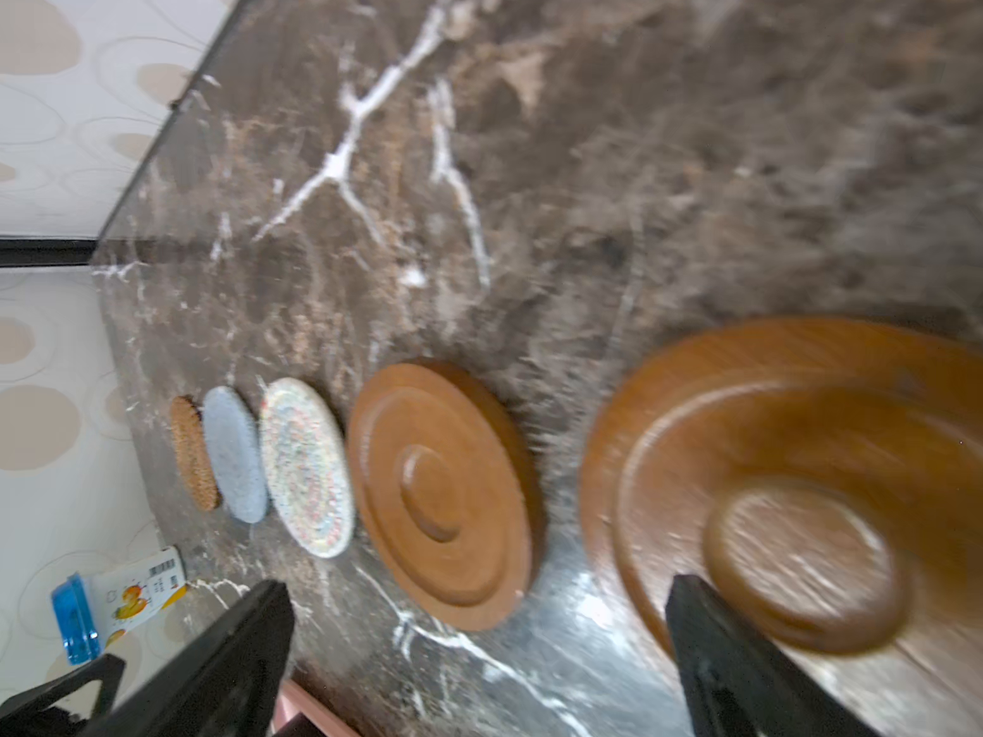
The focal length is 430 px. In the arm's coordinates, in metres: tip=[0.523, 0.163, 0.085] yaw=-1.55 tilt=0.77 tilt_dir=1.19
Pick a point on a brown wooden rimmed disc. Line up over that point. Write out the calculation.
Brown wooden rimmed disc: pixel (440, 460)
Spot straight below the gripper: (582, 509)
Gap right in the picture ~ -0.064 m
Gap up in the picture ~ -0.005 m, ignoring height (the point only appears above the landing spot because of the viewpoint)
Picture right, in the arm's axes = (cos(yaw), sin(yaw)) = (cos(-1.55), sin(-1.55)) = (0.021, -1.000)
Picture up, in the arm's axes = (-sin(yaw), cos(yaw)) = (1.000, 0.021)
Move = gap right * picture right + gap up * picture up = -0.064 * (0.021, -1.000) + (-0.005) * (1.000, 0.021) = (-0.006, 0.064) m
Target = tip + move = (0.523, 0.163) + (-0.006, 0.064) = (0.517, 0.227) m
Distance to move = sqrt((-0.006)**2 + 0.064**2) = 0.064 m
Lined up before moving (within 0.02 m)? 0.064 >= 0.02, so no
